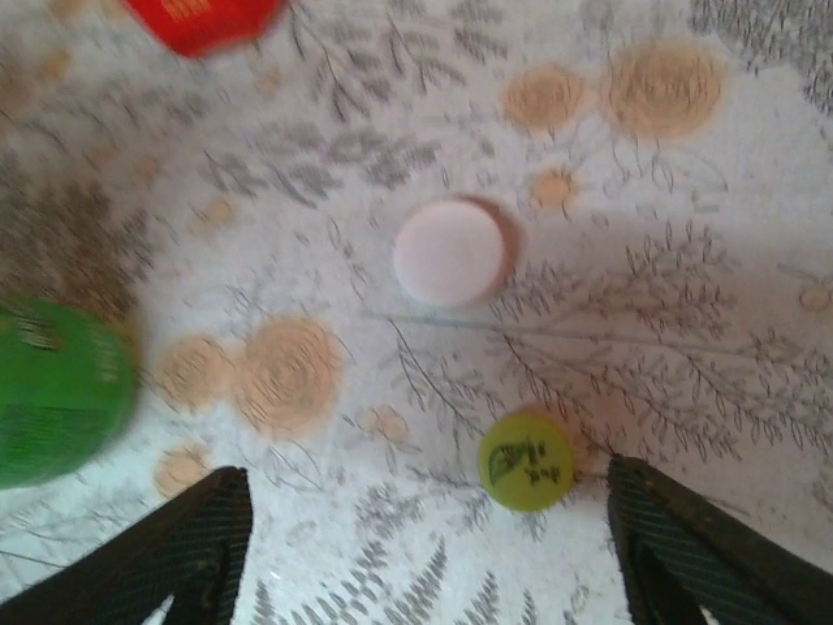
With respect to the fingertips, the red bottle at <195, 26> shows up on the left side of the frame.
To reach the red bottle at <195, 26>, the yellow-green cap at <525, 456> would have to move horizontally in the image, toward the left.
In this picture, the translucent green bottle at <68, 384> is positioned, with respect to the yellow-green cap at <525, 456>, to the left.
